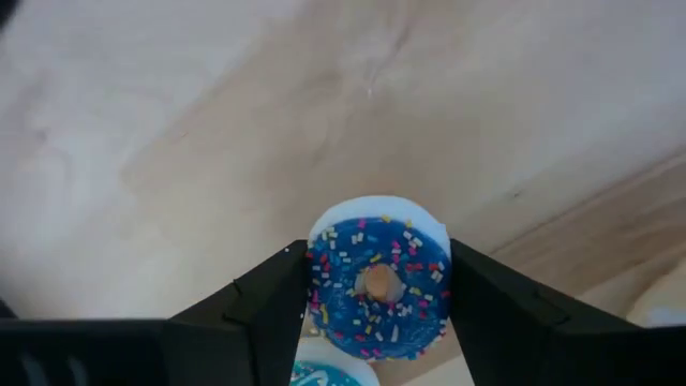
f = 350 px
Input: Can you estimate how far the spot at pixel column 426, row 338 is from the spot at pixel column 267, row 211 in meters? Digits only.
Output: 0.066
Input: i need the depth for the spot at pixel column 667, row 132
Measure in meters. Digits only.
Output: 0.099
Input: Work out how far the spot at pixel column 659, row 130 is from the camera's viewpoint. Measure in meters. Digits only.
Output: 0.099
